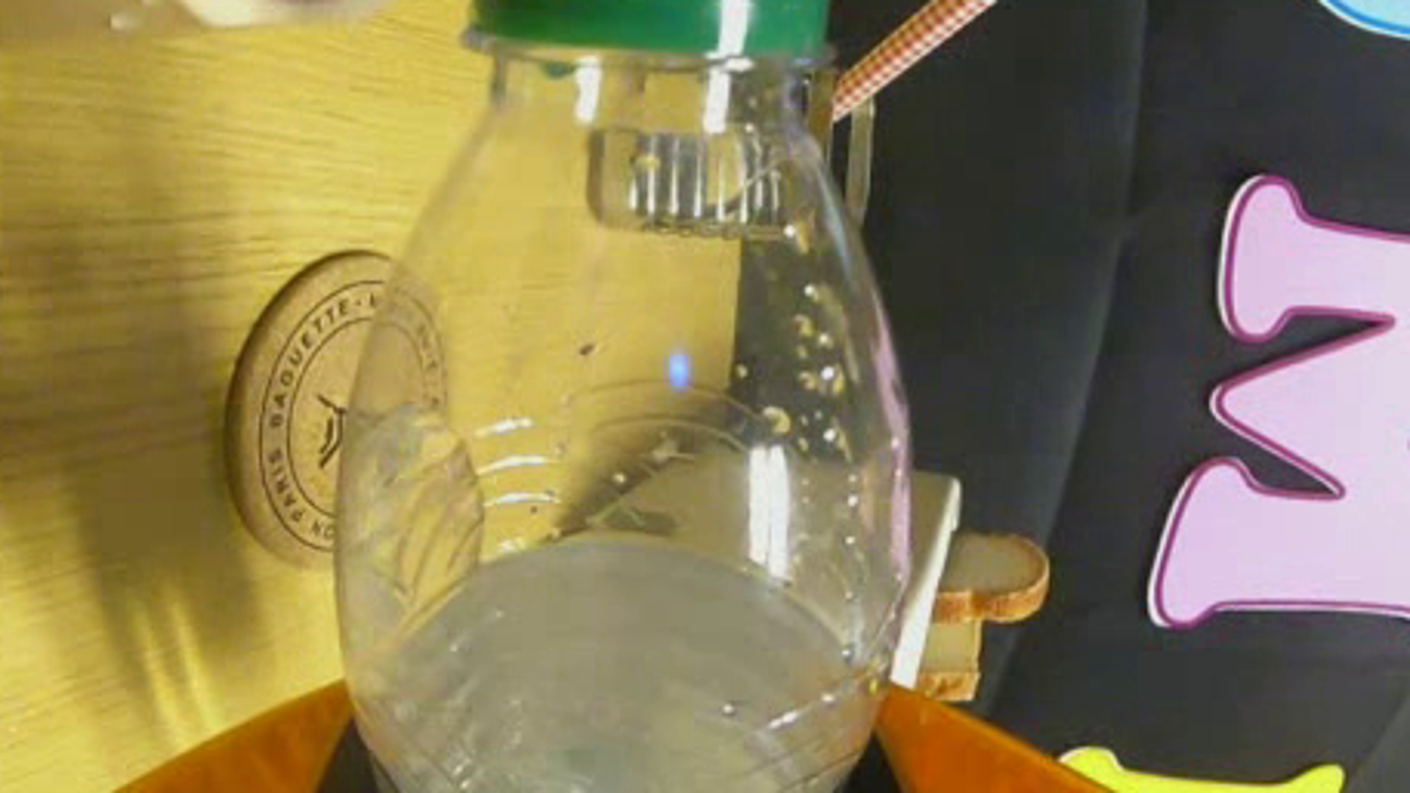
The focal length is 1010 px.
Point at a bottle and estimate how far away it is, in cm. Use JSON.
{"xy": [621, 510], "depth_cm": 9.1}
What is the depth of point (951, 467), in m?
0.630
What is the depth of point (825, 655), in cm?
9.6
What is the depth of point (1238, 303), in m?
0.551
